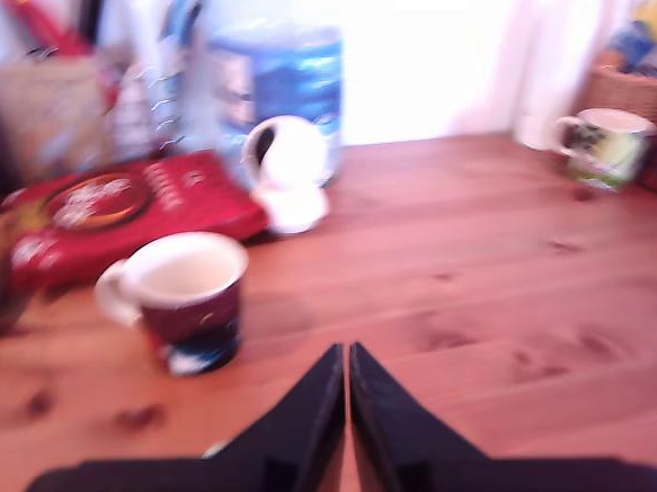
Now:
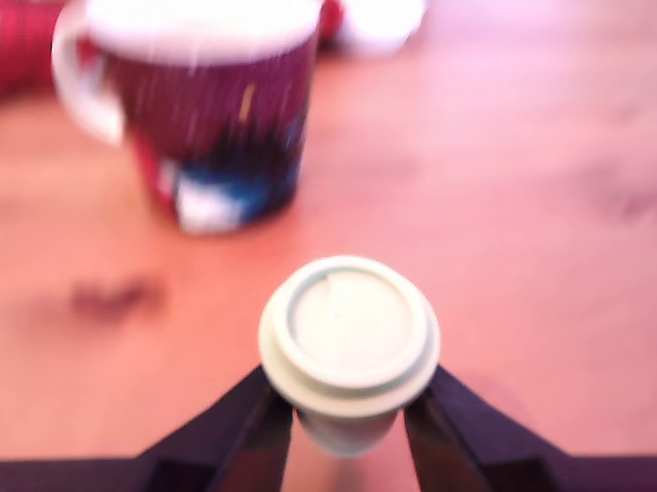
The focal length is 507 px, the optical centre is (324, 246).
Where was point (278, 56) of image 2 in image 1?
[220, 295]
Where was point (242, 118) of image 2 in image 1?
[203, 322]
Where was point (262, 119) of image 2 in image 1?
[213, 321]
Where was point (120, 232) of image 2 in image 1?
[137, 379]
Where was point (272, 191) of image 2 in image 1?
[222, 352]
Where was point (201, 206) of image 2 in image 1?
[183, 364]
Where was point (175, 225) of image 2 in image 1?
[167, 372]
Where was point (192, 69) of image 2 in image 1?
[179, 308]
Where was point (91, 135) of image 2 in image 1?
[113, 314]
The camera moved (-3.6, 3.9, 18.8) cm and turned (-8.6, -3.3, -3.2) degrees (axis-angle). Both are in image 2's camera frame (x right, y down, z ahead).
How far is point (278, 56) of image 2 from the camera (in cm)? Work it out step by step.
Match in image 1: (220, 295)
Lens distortion: small
Corrected for the turn = (220, 295) rotated by (8.6, 3.3, 3.2) degrees = (250, 214)
Disparity in y = 214 - 56 = 158 px
Pixels from centre = 214 - 246 = -32 px
Depth = (focal length * move down - pixels from centre * move ahead) / disparity = (507 * 3.9 - (-32) * 18.8) / 158 = (1977.3 - (-601.6)) / 158 = 2578.9 / 158 = 16.3 cm
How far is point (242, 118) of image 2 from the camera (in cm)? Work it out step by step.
Match in image 1: (203, 322)
Lens distortion: small
Corrected for the turn = (203, 322) rotated by (8.6, 3.3, 3.2) degrees = (233, 239)
Disparity in y = 239 - 118 = 121 px
Pixels from centre = 239 - 246 = -7 px
Depth = (focal length * move down - pixels from centre * move ahead) / disparity = (507 * 3.9 - (-7) * 18.8) / 121 = (1977.3 - (-131.6)) / 121 = 2108.9 / 121 = 17.4 cm
